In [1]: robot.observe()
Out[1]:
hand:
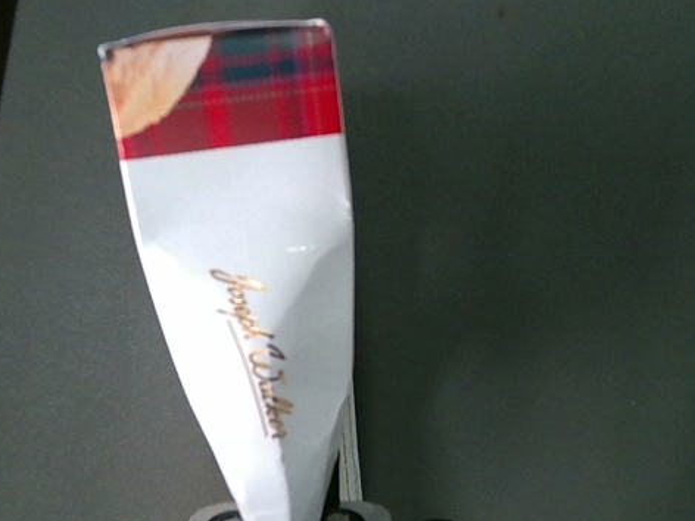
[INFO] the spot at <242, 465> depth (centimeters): 9.8
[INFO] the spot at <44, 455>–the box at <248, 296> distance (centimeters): 13.7
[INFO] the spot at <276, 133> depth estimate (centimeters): 9.1
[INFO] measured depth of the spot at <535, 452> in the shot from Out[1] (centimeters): 19.2
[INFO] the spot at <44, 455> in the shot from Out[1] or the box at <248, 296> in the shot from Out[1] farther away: spot at <44, 455> in the shot from Out[1]
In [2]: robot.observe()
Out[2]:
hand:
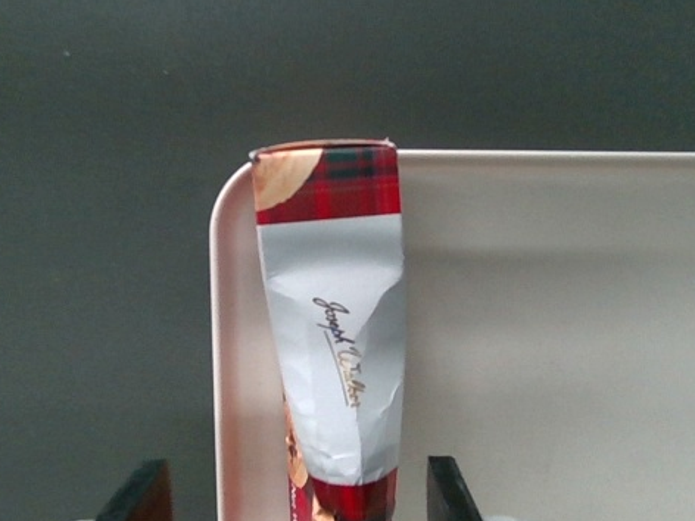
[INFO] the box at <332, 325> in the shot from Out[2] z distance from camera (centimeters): 15.8
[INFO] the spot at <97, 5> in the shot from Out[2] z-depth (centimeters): 22.1
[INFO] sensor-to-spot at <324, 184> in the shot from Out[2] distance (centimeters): 15.8
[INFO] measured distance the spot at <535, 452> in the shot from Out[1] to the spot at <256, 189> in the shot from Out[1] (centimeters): 14.9
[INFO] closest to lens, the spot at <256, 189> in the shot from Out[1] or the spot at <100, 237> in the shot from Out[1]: spot at <256, 189> in the shot from Out[1]
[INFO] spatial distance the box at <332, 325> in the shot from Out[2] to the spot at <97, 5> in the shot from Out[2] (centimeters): 16.1
